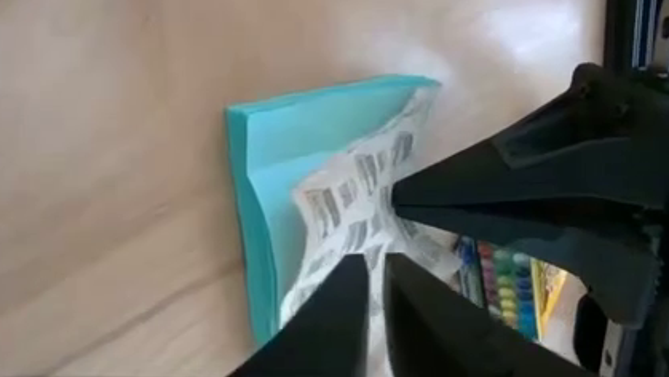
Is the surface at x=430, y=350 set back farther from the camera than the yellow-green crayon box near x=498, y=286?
no
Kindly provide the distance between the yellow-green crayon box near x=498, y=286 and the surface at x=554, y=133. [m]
~0.098 m
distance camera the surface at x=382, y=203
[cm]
~17.2 cm
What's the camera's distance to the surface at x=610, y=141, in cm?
~14.9 cm
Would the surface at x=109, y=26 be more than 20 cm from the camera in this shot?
no
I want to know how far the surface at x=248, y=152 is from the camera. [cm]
~12.5 cm
